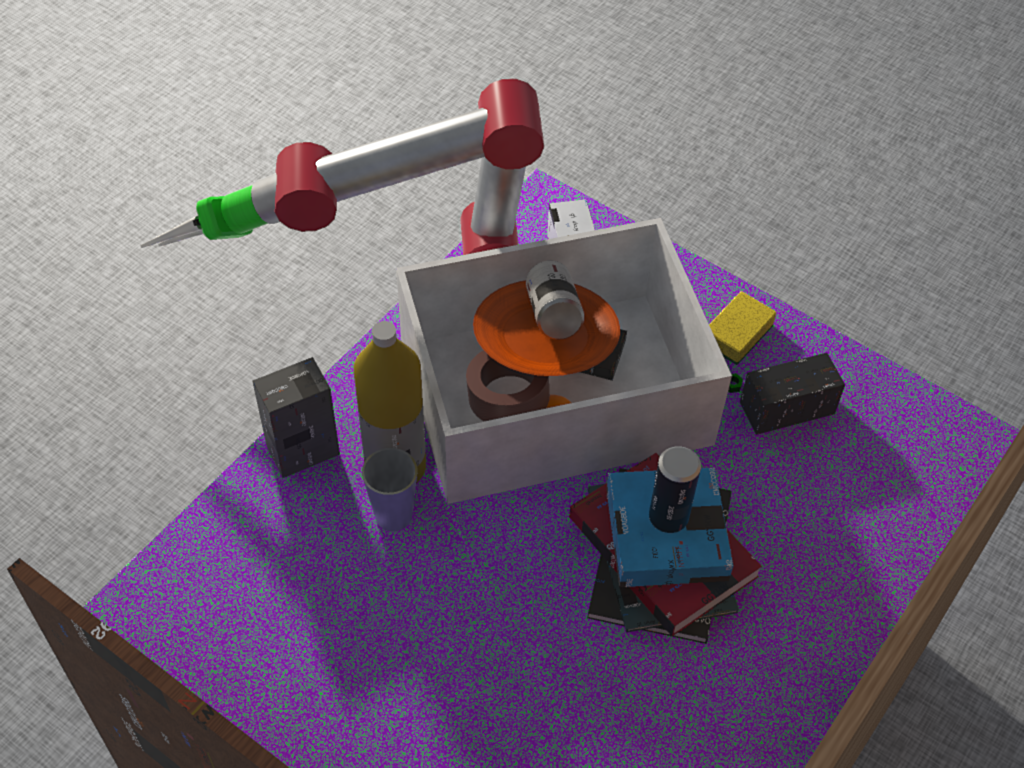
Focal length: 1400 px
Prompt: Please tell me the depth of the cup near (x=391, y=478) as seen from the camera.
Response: 1.94 m from the camera.

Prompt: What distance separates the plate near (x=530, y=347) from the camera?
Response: Estimated at 1.99 m.

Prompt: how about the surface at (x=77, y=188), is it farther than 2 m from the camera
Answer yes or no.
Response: Yes

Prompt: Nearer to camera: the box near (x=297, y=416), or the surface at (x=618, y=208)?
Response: The box near (x=297, y=416), I think.

